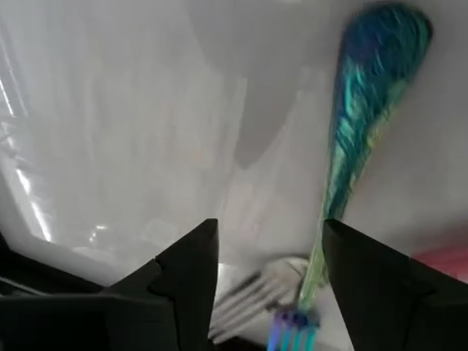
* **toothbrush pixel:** No toothbrush in view.
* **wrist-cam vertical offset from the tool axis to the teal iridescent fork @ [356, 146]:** 3.0 cm up.
